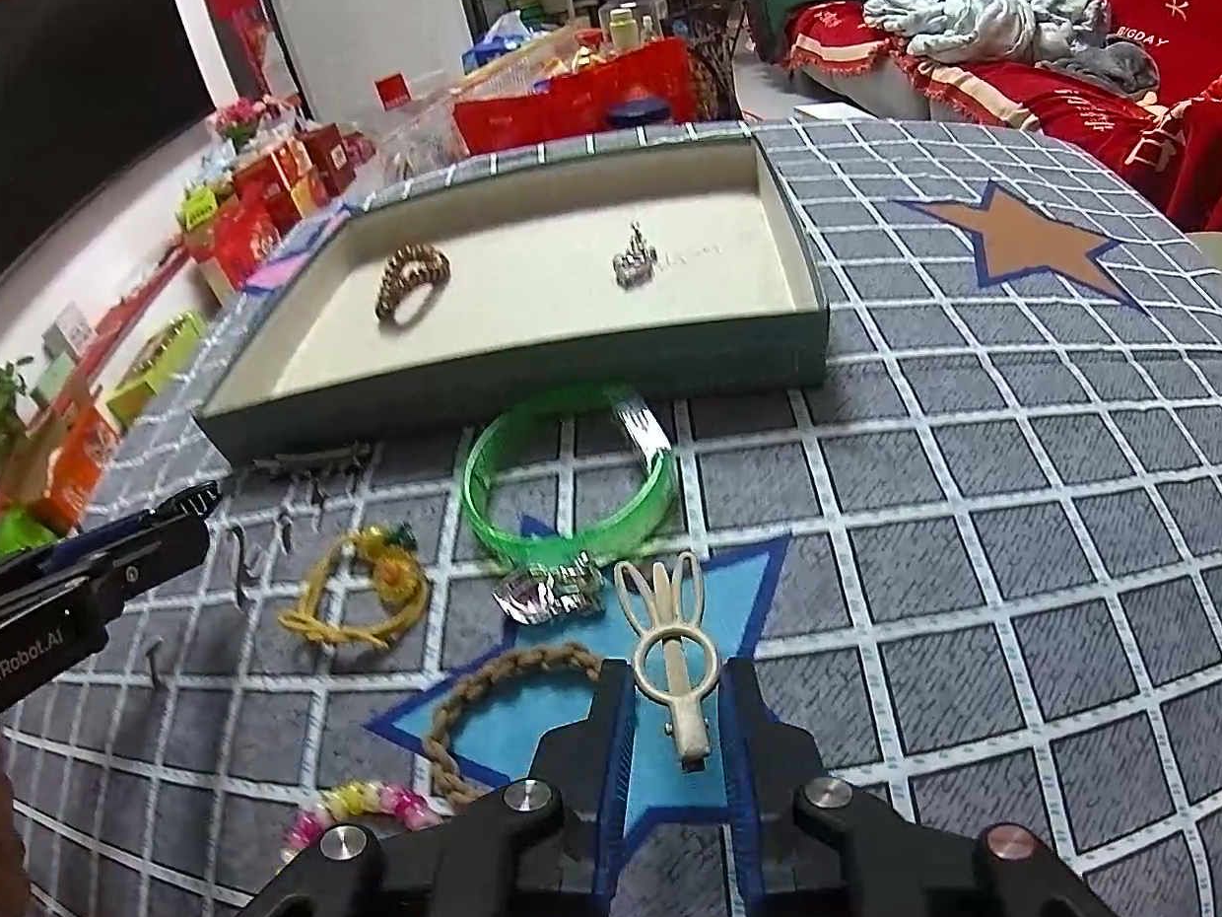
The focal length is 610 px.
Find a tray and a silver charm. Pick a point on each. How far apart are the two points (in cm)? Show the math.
Tray: at (531, 310), depth: about 27.5 cm
Silver charm: at (537, 595), depth: about 17.8 cm
Gap in the image plane: about 12.8 cm
Depth gap = 27.5 - 17.8 = 9.7 cm
Distance = sqrt(gap in the image plane^2 + depth gap^2) = sqrt(12.8^2 + 9.7^2) = 16.1 cm
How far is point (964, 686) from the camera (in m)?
0.149
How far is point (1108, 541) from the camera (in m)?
0.166
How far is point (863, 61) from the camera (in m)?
1.354
